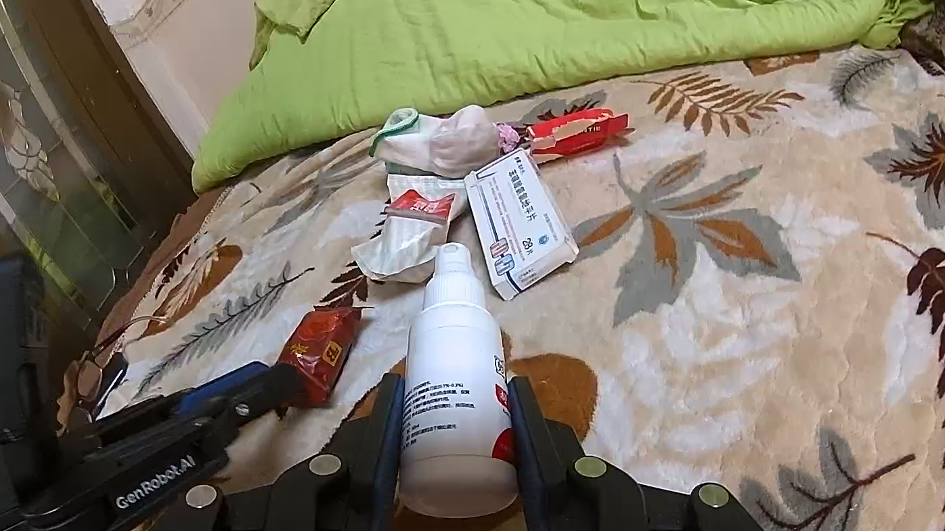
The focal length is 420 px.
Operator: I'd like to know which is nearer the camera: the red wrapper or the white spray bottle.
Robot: the white spray bottle
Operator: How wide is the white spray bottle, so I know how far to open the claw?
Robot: about 29 millimetres
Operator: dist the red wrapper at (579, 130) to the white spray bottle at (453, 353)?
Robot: about 229 millimetres
